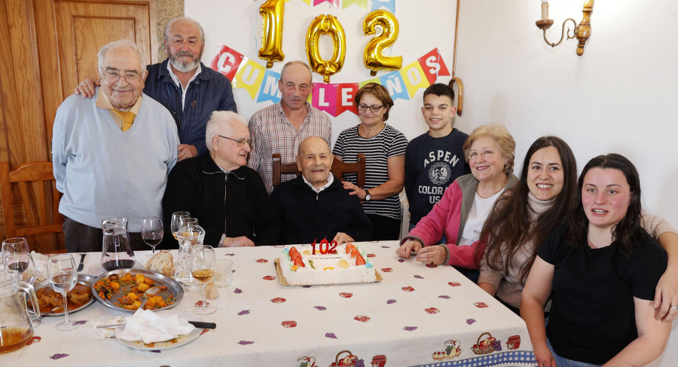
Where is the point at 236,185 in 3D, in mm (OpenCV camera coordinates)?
(-576, 13, 2643)

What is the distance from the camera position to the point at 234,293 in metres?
1.64

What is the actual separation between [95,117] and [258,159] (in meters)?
1.12

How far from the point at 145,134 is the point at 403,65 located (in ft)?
7.98

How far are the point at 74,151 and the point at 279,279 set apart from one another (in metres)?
1.39

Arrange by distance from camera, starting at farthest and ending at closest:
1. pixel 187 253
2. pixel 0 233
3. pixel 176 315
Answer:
pixel 0 233
pixel 187 253
pixel 176 315

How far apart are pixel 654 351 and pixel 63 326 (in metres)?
1.81

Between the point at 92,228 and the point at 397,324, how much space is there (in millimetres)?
1770

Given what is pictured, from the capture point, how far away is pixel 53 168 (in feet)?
8.31

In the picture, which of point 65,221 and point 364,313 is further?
point 65,221

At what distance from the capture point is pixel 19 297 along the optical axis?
126 centimetres

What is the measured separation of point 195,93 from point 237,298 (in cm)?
190

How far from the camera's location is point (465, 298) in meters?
1.65

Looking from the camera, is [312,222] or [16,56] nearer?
[312,222]

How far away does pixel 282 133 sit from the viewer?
322cm

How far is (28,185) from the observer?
3658 mm

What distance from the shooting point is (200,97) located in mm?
3107

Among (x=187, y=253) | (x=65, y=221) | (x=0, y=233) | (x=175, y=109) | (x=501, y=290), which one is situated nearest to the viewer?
(x=187, y=253)

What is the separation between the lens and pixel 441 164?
311 cm

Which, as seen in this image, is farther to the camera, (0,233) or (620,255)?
(0,233)

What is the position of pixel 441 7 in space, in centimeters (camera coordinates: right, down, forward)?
(91, -155, 413)

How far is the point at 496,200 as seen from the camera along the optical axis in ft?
7.09

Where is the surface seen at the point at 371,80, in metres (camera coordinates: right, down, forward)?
(0.29, -0.90, 4.10)
